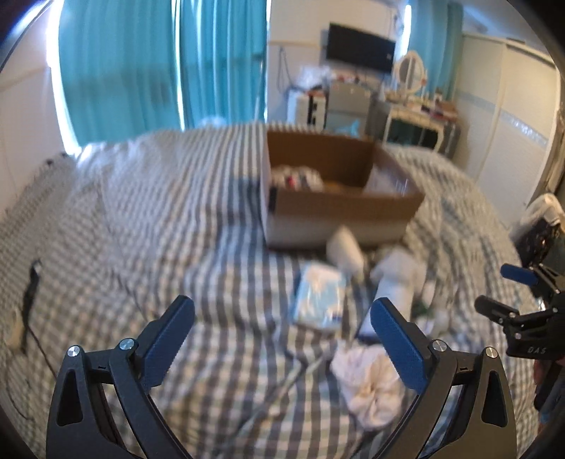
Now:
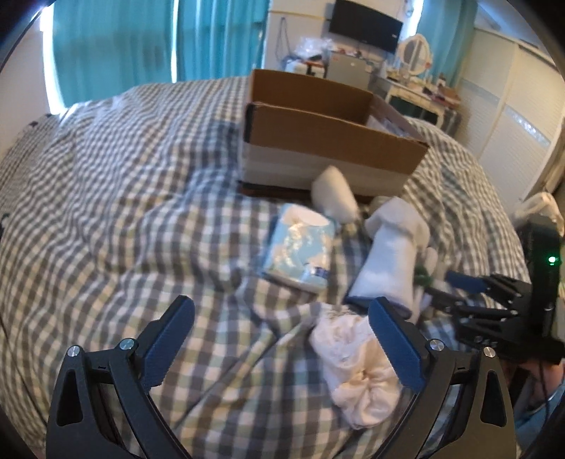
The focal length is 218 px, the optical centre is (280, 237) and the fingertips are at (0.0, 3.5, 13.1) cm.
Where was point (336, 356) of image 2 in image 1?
[349, 377]
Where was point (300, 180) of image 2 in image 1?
[316, 238]
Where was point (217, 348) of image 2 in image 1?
[260, 379]
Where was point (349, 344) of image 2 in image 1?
[358, 367]
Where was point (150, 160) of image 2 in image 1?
[180, 218]
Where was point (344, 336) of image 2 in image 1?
[355, 362]
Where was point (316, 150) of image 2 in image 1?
[329, 215]
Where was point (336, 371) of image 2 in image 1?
[349, 388]
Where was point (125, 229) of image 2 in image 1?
[169, 286]
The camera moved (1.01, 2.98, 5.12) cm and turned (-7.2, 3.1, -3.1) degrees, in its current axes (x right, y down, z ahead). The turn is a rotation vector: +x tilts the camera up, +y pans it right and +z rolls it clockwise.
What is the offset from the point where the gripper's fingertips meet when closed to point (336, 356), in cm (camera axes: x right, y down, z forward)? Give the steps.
Match in image 1: (349, 377)
Lens distortion: too large to triangulate
Estimated depth ≈ 12.4 cm
Right of the camera ≈ 3.7 cm
Down from the camera ≈ 7.8 cm
From the fingertips = (right, down, depth) - fingertips = (3.7, 7.8, 12.4) - (0.0, 3.5, 13.1) = (3.7, 4.3, -0.7) cm
If I closed now, would that point be between the fingertips? no
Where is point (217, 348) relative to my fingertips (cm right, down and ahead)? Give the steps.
Match in image 1: (260, 379)
Lens distortion: too large to triangulate
Estimated depth ≈ 13.6 cm
Right of the camera ≈ -4.5 cm
Down from the camera ≈ 7.8 cm
From the fingertips = (right, down, depth) - fingertips = (-4.5, 7.8, 13.6) - (0.0, 3.5, 13.1) = (-4.5, 4.3, 0.5) cm
If I closed now, would that point be between the fingertips? no
